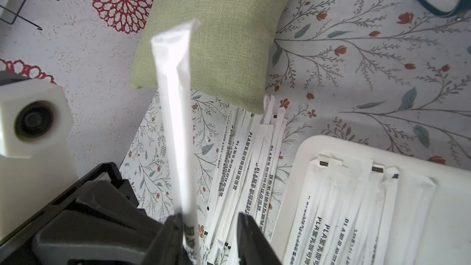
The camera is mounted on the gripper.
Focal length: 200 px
The Euclidean distance from the gripper fingertips to the floral cloth @ x=381, y=74 is 29.0 cm.
